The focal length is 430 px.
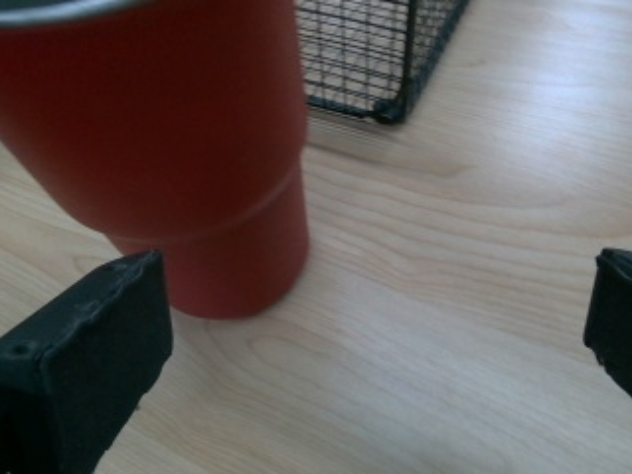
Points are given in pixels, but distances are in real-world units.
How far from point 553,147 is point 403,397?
159 mm

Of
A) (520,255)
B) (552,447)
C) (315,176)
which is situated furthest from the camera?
(315,176)

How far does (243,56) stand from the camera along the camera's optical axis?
93 millimetres

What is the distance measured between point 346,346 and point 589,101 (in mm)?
206

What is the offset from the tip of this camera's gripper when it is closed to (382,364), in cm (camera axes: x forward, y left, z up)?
(5.3, -1.0, -4.3)

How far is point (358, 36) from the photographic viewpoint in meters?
0.30

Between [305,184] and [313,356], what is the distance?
92mm

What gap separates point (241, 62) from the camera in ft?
0.31

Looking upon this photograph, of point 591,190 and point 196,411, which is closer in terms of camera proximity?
point 196,411

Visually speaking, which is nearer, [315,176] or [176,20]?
[176,20]

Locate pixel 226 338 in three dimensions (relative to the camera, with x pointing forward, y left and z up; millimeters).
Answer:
(177, 36, -41)

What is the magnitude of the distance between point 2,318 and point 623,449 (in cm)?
24.9

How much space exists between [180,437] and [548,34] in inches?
12.76

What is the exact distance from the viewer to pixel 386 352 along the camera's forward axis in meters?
0.17

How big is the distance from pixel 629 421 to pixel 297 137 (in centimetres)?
15.0

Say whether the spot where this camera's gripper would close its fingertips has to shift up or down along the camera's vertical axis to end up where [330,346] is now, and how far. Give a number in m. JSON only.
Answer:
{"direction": "down", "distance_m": 0.037}

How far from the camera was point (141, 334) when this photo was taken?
7.7 centimetres

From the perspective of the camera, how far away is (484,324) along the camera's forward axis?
17.0 cm

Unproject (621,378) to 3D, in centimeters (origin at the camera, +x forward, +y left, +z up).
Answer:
(7.5, -5.6, -2.6)

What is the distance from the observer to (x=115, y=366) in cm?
7.0

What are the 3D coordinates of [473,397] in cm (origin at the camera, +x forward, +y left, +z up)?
(15.4, -5.8, -5.9)

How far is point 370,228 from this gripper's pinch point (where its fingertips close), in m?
0.09

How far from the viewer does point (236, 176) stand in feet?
0.37

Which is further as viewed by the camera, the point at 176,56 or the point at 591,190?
the point at 591,190

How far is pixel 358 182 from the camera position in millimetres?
221

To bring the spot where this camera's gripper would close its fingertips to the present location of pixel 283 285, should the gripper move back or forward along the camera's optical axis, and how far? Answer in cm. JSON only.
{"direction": "forward", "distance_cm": 6.5}

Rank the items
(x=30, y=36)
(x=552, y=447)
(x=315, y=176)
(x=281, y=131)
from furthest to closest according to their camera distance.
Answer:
1. (x=315, y=176)
2. (x=552, y=447)
3. (x=281, y=131)
4. (x=30, y=36)
